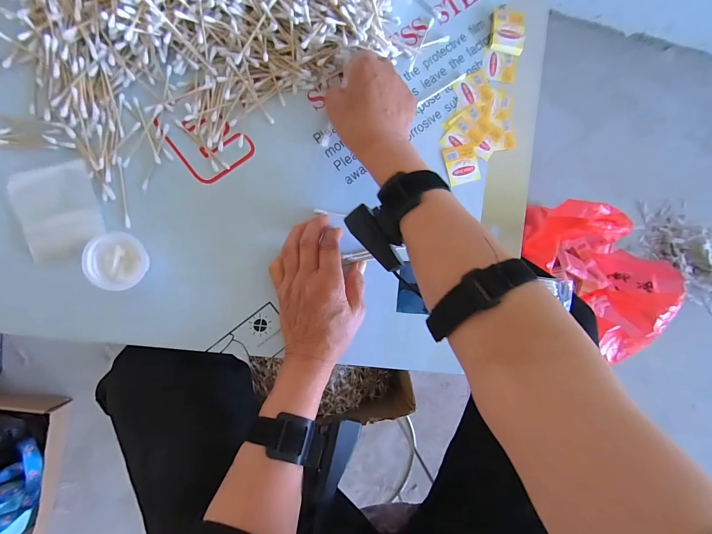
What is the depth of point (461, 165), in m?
0.383
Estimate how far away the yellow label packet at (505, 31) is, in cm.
38.7
